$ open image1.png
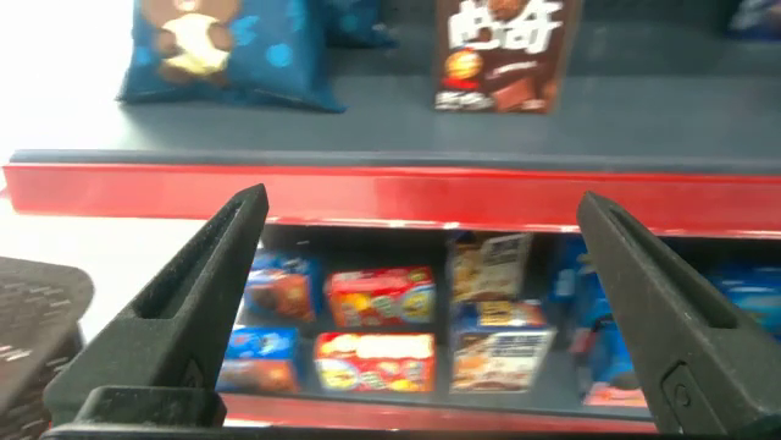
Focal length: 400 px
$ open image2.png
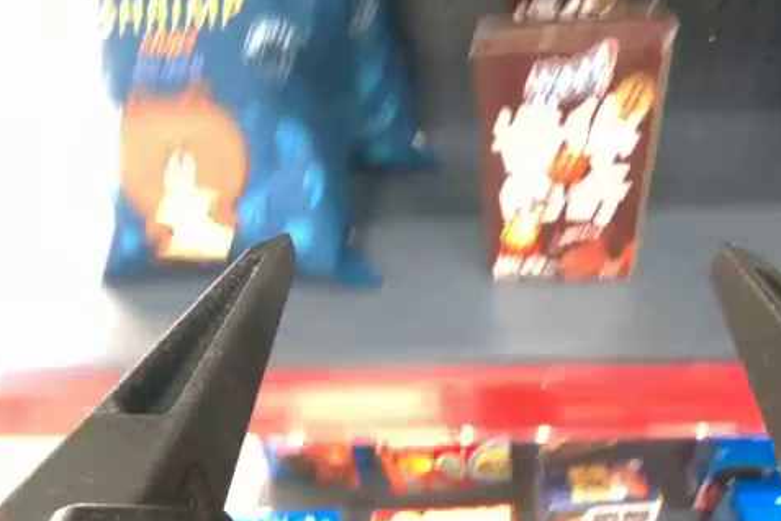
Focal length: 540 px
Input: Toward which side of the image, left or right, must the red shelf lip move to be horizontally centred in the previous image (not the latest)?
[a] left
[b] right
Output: [a]
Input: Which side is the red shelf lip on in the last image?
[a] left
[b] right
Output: [b]
